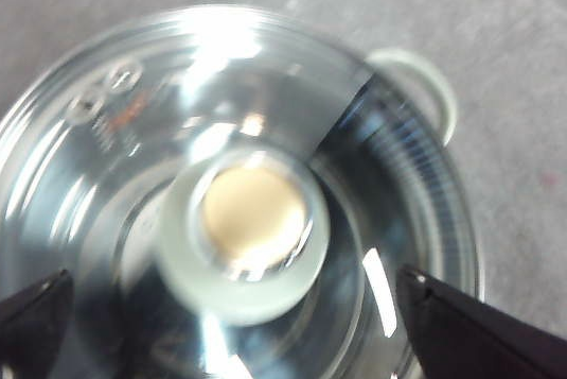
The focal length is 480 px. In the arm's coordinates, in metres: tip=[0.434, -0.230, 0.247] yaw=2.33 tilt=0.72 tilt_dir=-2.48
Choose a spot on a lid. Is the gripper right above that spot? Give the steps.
Lid: at (231, 185)
Spot straight below the gripper: (225, 305)
Gap right in the picture ≈ 0.001 m
Gap up in the picture ≈ 0.042 m
Picture right, in the arm's axes = (cos(yaw), sin(yaw)) = (cos(2.33), sin(2.33)) = (-0.688, 0.725)
Picture up, in the arm's axes = (-sin(yaw), cos(yaw)) = (-0.725, -0.688)
Move = gap right × picture right + gap up × picture up = 0.001 × (-0.688, 0.725) + 0.042 × (-0.725, -0.688) = (-0.031, -0.028) m
New position = tip + move = (0.434, -0.230) + (-0.031, -0.028) = (0.403, -0.258) m
Length of the move = √((-0.031)² + (-0.028)²) = 0.042 m
Lined up (within 0.02 m)? 0.042 ≥ 0.02, so no
